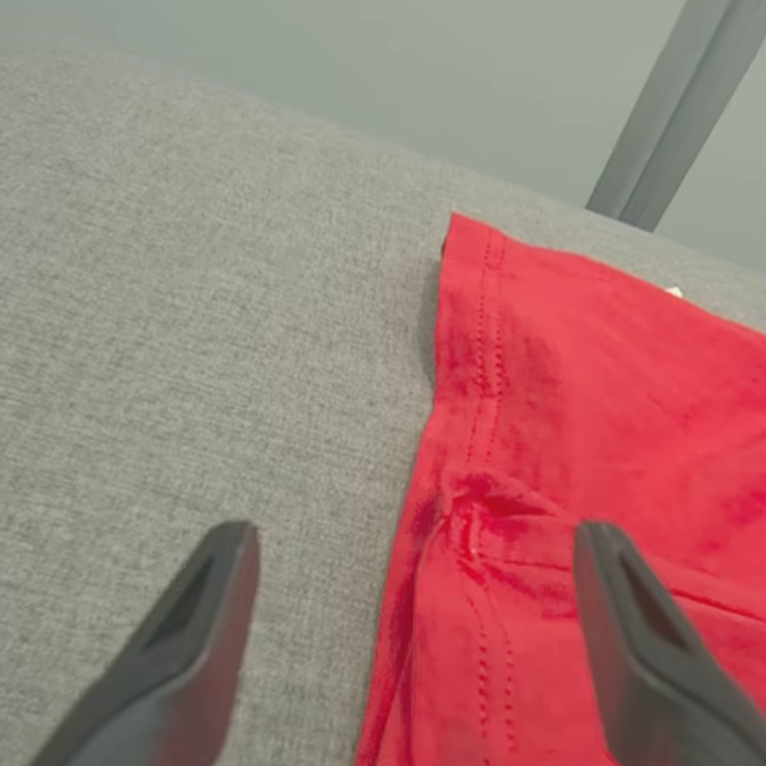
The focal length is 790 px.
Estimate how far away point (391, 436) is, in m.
0.196
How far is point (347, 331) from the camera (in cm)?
22.2
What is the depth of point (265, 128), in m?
0.320
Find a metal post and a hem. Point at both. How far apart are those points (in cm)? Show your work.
Metal post: pixel (699, 78), depth ≈ 62.1 cm
Hem: pixel (474, 707), depth ≈ 14.0 cm
Difference across the image ≈ 43.6 cm
Depth difference = 62.1 - 14.0 = 48.1 cm
Distance = √(difference across the image² + depth difference²) = √(43.6² + 48.1²) = 64.9 cm
